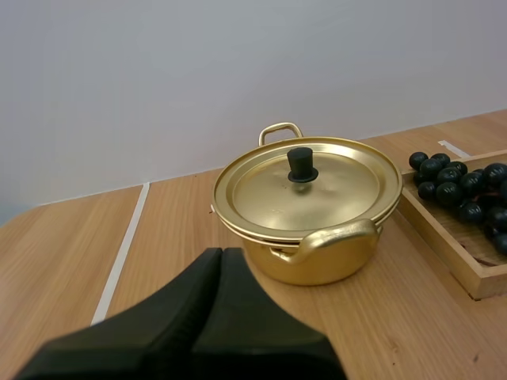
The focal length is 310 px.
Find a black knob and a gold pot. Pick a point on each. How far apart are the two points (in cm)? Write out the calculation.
Black knob: pixel (303, 172), depth ~ 27.3 cm
Gold pot: pixel (306, 201), depth ~ 25.4 cm
Offset across the image ~ 2.5 cm
Depth offset = 27.3 - 25.4 = 1.9 cm
Distance = sqrt(offset across the image**2 + depth offset**2) = sqrt(2.5**2 + 1.9**2) = 3.1 cm
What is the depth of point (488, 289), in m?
0.231
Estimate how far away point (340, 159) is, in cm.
31.1
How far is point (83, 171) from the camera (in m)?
0.475
